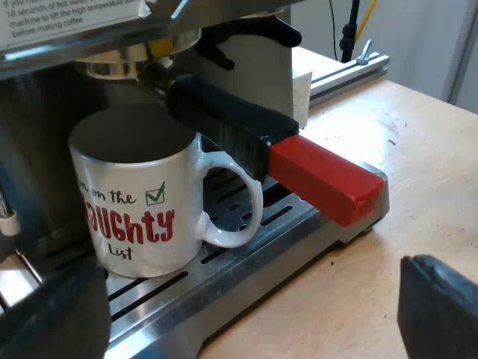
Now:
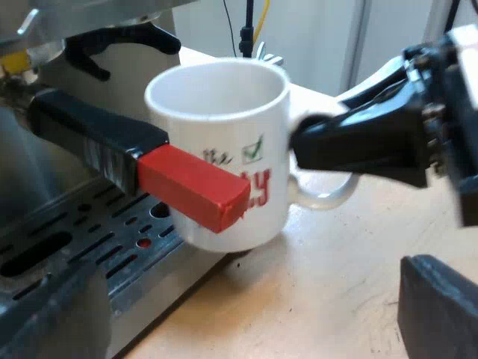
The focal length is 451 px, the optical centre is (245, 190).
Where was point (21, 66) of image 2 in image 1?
[165, 50]
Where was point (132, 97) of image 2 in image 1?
[245, 88]
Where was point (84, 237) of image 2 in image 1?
hidden
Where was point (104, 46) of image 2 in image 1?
[230, 37]
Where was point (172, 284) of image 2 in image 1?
[270, 273]
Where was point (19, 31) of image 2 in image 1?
[172, 16]
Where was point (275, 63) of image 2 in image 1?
[380, 62]
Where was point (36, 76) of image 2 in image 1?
[171, 62]
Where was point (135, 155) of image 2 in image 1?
[268, 143]
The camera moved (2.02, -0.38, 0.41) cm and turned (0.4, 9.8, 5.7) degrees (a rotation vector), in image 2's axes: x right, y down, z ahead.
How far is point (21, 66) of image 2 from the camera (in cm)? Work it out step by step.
Same point in image 1: (165, 50)
Lens distortion: small
With the camera's turn undone = (165, 50) rotated by (-0.4, -9.8, -5.7) degrees = (68, 60)
Shift in x = 68 - 21 = 47 px
Pixels from centre = 68 - 245 = -177 px
Depth = (focal length · move right - pixels from centre · move ahead) / shift = (451 · 2.02 - (-177) · 0.41) / 47 = (911.02 - (-72.57)) / 47 = 983.59 / 47 = 20.9 cm
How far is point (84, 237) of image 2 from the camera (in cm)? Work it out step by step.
Same point in image 1: hidden, so can't triangulate
Estimated depth ≈ 35.0 cm
